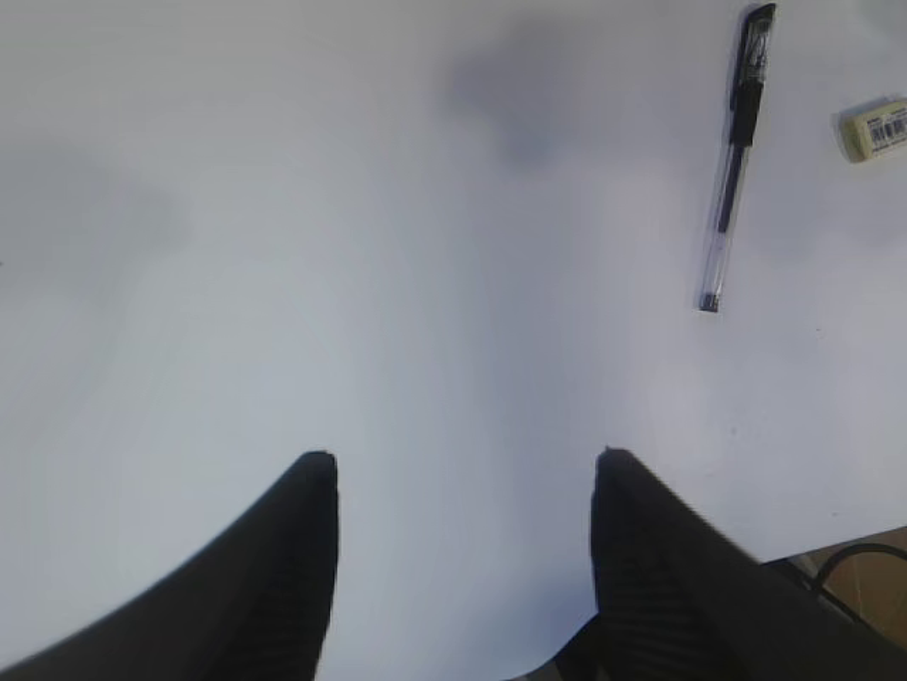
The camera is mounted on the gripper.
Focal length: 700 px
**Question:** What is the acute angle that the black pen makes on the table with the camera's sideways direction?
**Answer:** 82 deg

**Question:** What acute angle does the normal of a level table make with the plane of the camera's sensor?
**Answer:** 81 deg

